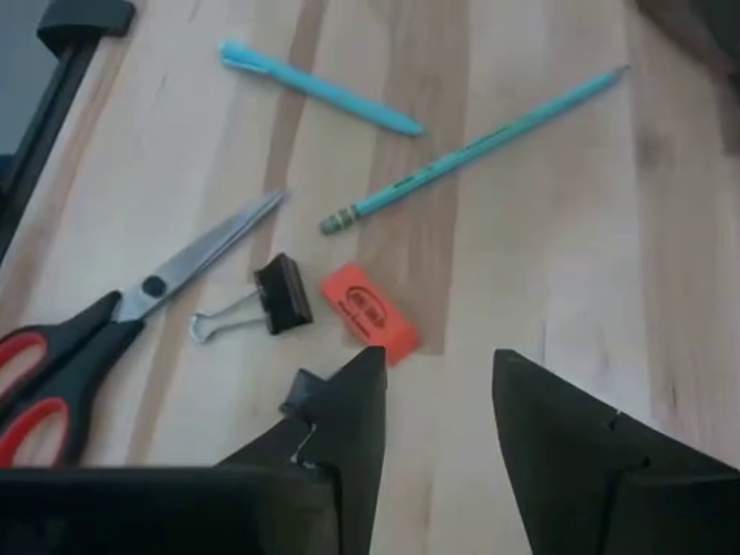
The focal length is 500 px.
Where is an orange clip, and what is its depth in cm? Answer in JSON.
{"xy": [367, 304], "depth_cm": 22.6}
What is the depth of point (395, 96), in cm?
27.8
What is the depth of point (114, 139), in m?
0.281
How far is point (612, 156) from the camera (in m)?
0.253
